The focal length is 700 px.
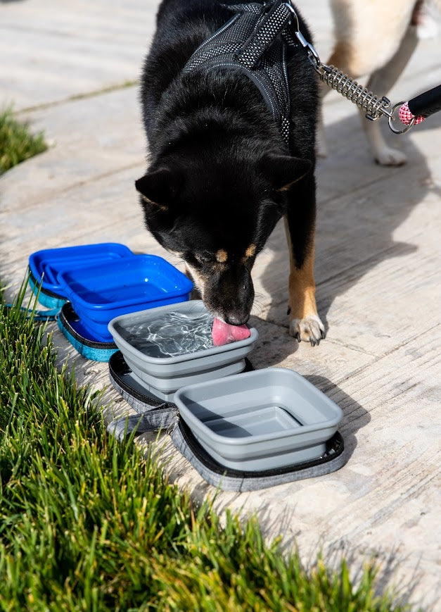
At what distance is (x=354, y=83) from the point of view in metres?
2.90

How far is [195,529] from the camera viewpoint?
1806 millimetres

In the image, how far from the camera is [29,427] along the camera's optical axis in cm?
225

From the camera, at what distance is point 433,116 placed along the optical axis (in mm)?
5664

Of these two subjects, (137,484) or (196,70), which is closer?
(137,484)

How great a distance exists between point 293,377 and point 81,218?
2.23 m

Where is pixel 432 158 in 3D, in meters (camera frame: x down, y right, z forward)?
(-1.00, 1.44, 4.77)

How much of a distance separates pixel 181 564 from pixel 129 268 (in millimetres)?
1755

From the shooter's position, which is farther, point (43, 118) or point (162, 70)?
point (43, 118)

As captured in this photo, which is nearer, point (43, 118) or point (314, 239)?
point (314, 239)

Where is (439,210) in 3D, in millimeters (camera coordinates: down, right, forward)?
(-546, 1259, 4035)

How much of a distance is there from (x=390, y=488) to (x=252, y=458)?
0.42 meters

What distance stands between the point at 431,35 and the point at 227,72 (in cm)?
225

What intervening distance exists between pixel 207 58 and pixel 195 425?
152cm

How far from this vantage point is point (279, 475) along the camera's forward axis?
6.74 feet

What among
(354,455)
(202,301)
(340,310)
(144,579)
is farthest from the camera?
(340,310)

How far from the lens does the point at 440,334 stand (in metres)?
2.88

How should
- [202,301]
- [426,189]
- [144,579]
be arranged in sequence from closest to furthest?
[144,579] < [202,301] < [426,189]

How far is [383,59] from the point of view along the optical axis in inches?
165

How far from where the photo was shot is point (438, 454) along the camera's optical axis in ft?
7.19

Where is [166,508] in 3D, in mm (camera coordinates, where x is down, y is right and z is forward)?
(551, -148, 1914)

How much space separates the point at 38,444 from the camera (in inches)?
85.6

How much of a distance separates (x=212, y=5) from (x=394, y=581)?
8.44ft
